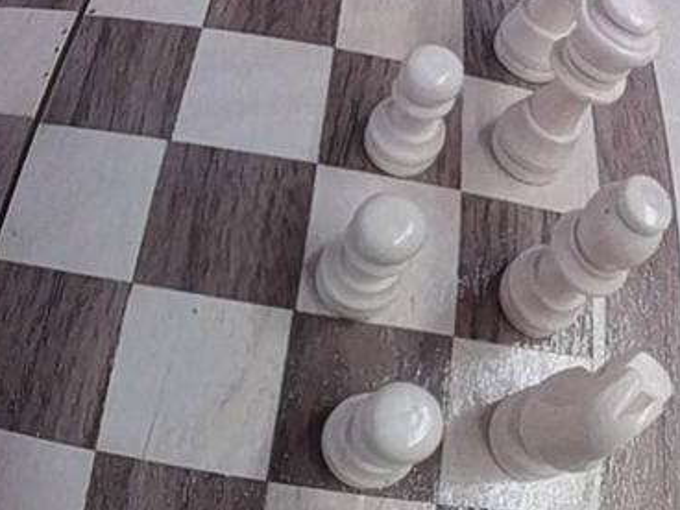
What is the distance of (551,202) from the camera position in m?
0.134

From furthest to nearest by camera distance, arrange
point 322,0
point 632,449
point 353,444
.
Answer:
1. point 322,0
2. point 632,449
3. point 353,444

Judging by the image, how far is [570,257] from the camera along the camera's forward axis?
0.328 feet

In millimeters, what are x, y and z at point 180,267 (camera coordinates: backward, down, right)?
(-116, 2, -29)

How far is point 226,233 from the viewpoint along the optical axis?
4.71 inches

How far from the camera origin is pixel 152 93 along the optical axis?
12.9cm

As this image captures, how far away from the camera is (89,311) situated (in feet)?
0.361

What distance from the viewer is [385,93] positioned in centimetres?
13.8

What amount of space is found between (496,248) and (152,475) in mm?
77

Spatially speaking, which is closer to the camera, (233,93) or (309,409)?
(309,409)

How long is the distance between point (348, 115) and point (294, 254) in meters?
0.034

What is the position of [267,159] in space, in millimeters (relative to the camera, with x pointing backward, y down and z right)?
(-127, -19, -14)

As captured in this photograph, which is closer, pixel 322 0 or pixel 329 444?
pixel 329 444

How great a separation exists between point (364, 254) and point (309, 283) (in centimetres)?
2.3

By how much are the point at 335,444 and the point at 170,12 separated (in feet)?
0.329

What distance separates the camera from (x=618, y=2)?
0.307ft

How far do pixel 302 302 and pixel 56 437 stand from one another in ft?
0.163

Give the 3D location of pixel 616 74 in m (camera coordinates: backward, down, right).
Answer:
(-0.104, -0.031, 0.048)

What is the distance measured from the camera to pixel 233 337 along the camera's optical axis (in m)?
0.112

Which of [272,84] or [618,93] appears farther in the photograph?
[272,84]

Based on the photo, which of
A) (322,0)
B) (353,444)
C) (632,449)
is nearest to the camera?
(353,444)

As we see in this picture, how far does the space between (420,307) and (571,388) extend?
0.122 ft

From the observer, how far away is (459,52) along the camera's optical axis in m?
0.146
